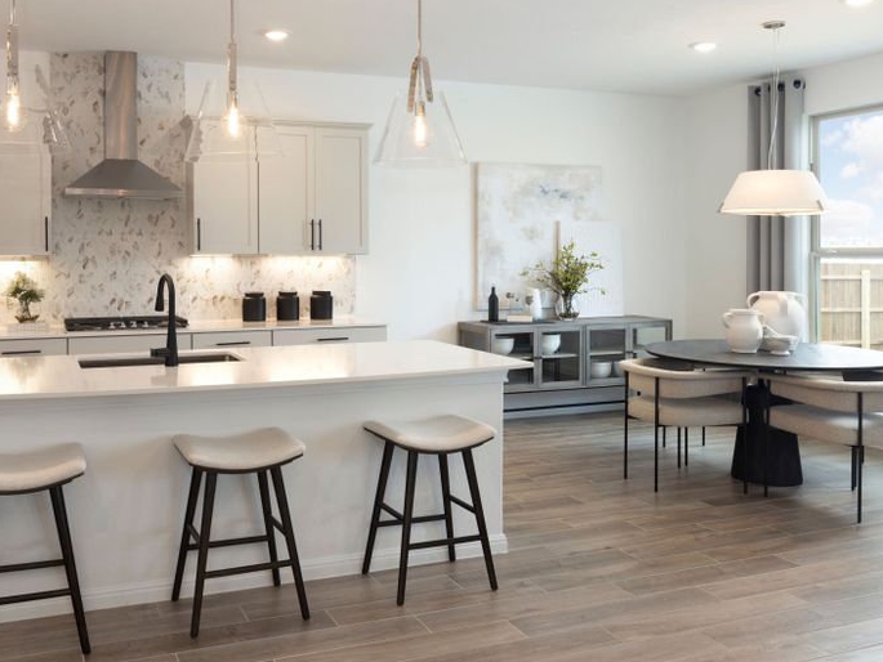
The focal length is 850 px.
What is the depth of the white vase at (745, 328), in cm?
487.5
